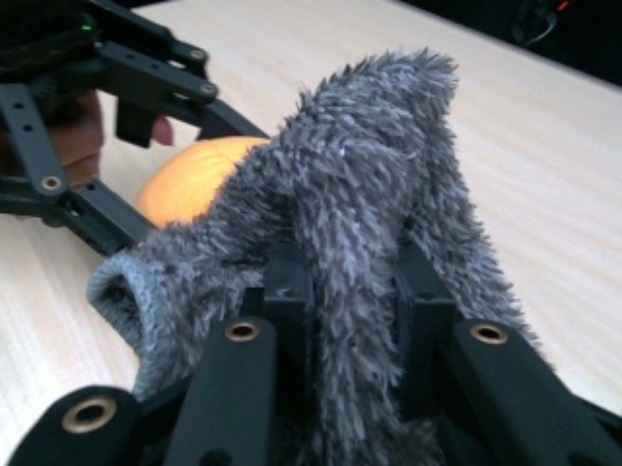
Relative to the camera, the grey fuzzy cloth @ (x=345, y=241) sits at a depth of 8.2cm.
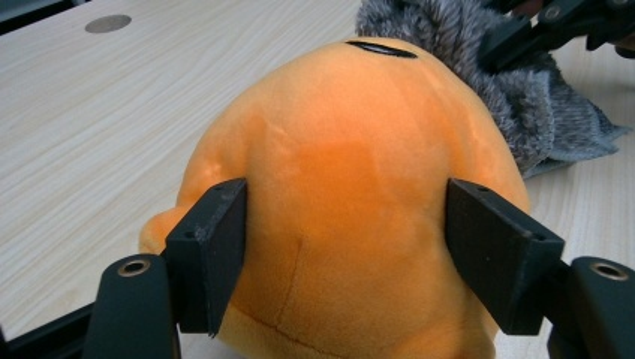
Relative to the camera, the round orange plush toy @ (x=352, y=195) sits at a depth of 8.6cm.
